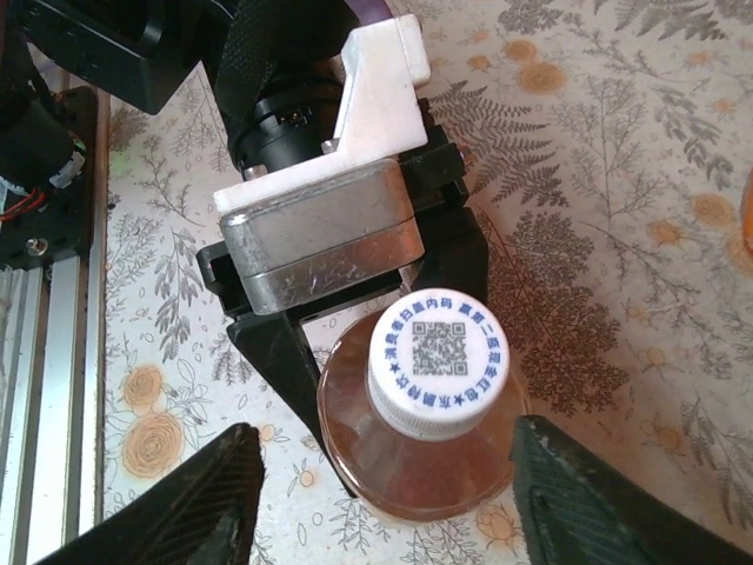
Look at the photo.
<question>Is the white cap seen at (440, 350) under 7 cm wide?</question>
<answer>Yes.</answer>
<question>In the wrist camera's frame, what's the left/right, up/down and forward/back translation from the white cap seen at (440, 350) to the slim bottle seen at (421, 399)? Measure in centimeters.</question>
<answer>0.4 cm to the left, then 0.9 cm down, then 0.4 cm back.</answer>
